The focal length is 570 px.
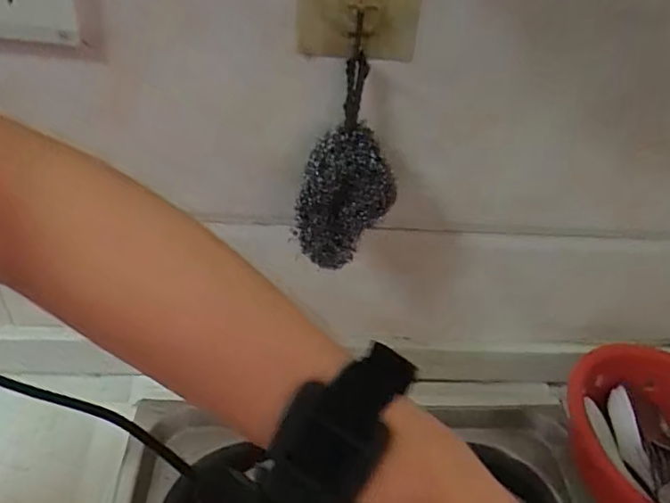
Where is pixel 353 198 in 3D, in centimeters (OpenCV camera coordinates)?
(1.2, -3.5, 37.7)

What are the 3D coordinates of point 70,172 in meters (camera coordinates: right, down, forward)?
(-0.104, -0.031, 0.223)

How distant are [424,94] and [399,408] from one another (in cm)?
23.8

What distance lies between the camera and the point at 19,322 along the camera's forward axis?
1.666 ft

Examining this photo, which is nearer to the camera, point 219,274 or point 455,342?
point 219,274

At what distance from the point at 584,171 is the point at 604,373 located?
19.7 cm

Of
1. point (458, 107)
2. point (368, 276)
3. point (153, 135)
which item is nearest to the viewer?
point (458, 107)

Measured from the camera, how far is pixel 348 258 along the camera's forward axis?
1.325 ft

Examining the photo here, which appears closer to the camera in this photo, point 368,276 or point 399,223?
point 399,223

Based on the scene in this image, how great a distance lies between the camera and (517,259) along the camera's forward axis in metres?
0.490

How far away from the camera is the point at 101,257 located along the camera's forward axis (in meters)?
0.215

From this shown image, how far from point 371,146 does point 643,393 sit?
36.0 cm

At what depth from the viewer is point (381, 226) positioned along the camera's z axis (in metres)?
0.468

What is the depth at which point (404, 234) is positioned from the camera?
0.472 meters

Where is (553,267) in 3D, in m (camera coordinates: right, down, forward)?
(0.190, 0.014, 0.495)

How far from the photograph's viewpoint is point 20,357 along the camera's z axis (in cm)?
51.8

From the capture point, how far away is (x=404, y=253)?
0.490m

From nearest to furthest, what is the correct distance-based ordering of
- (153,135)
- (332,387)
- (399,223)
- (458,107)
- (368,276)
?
(332,387) → (458,107) → (153,135) → (399,223) → (368,276)

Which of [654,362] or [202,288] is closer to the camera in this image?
[202,288]

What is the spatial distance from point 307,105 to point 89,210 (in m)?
0.193

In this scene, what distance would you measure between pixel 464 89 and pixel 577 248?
0.703 ft

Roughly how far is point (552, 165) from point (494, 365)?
0.211m

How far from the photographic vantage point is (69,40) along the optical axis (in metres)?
0.349
